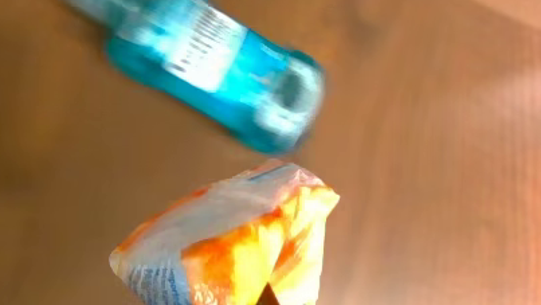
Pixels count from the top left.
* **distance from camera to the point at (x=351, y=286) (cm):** 32.5
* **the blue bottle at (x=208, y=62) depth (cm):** 27.3
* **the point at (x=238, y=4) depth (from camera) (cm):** 33.4
